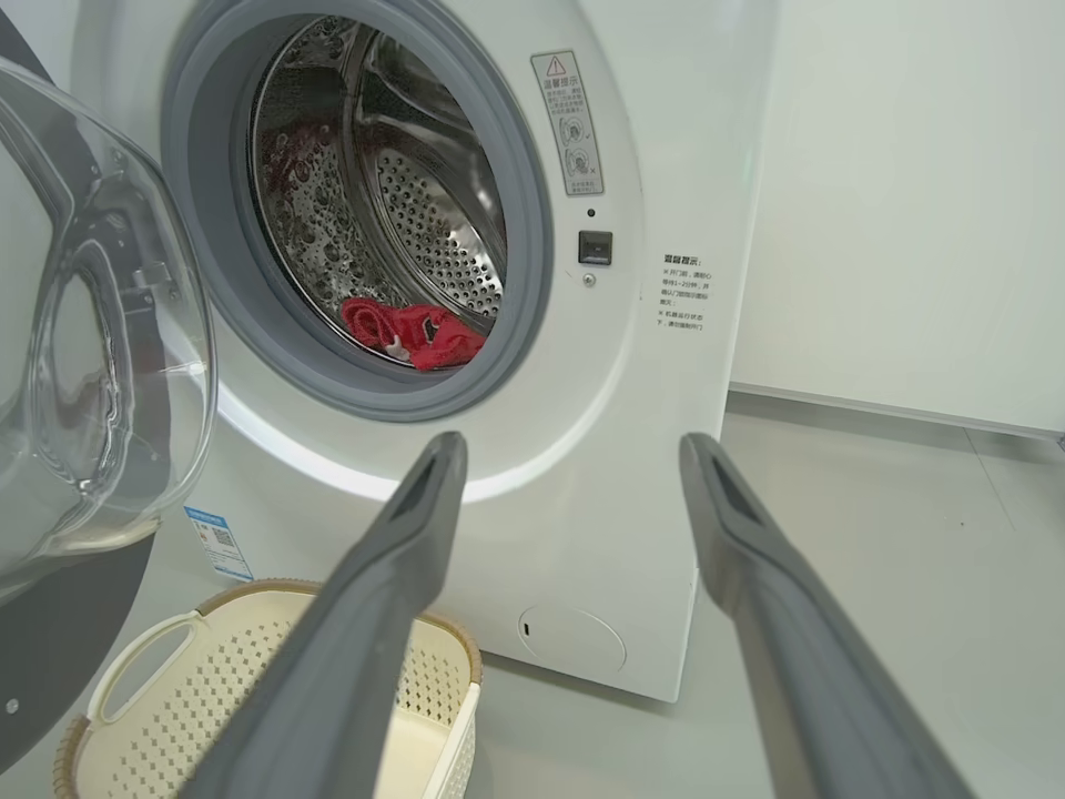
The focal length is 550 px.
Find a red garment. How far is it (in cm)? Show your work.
Pixel: (421, 334)
Edge pixels: (409, 361), (415, 305)
Size in the image = sqrt((415 - 409)**2 + (361 - 305)**2) = 56 px
Real size ~ 5.3 cm
Distance from the camera = focal length * real size / size in the image = 550 * 5.3 / 56 = 52.1 cm
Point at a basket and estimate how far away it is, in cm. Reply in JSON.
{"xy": [134, 747], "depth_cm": 39.9}
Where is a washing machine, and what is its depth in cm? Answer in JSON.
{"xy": [459, 162], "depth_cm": 66.3}
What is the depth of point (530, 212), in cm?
32.6
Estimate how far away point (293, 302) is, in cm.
49.3
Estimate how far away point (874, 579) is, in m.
0.660
